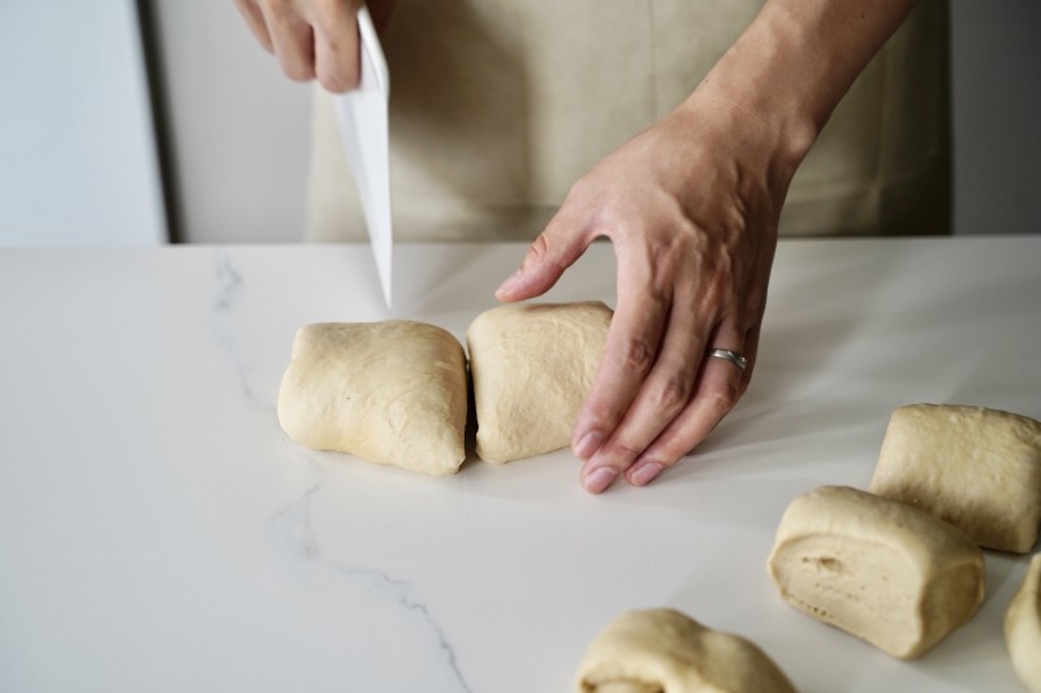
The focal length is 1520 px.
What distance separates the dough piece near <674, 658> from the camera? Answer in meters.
0.543 meters

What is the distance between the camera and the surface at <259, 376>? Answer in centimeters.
74.9 centimeters

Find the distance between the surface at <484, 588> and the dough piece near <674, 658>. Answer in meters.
0.102 meters

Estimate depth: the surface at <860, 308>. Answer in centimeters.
79.9 centimeters

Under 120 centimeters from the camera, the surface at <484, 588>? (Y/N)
Y

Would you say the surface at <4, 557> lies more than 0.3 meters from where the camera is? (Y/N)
Y

